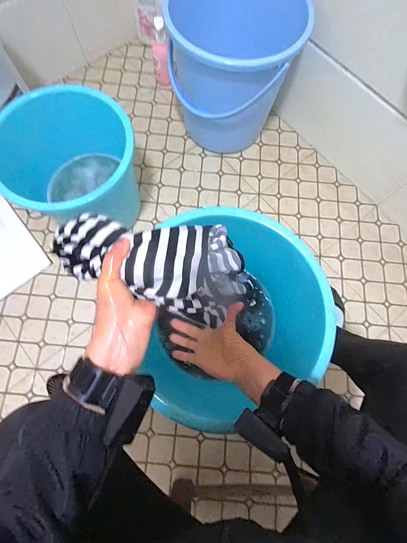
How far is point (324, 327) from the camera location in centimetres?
45.3

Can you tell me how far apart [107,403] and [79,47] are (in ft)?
4.269

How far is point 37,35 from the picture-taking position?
0.920 m

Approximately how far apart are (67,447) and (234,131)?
960mm

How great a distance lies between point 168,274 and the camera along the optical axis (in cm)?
30.9

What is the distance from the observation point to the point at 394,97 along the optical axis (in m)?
0.686

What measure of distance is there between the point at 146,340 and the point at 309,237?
758 mm

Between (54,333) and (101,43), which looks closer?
(54,333)

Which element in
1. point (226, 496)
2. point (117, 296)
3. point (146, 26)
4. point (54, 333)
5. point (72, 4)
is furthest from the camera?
point (146, 26)

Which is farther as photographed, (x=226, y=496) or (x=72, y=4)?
(x=72, y=4)

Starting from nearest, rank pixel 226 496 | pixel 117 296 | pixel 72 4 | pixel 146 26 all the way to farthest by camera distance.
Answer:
pixel 117 296
pixel 226 496
pixel 72 4
pixel 146 26

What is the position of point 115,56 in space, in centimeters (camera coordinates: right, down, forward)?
(-36.1, -88.3, 106.5)

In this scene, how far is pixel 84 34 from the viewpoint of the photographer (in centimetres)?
98.7

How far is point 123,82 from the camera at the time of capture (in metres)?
1.034

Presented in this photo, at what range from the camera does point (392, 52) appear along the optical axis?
0.644 metres

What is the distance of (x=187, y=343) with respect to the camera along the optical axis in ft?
1.530

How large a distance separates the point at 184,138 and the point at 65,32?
0.571m

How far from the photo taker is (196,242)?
0.330m

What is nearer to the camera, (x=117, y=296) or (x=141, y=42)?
(x=117, y=296)

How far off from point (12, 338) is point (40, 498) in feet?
2.369

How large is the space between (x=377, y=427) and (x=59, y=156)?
36.66 inches

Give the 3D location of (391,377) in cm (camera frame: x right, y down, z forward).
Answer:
(31.1, 17.5, 42.7)

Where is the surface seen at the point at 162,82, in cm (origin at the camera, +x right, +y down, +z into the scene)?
(-16.4, -75.6, 103.4)
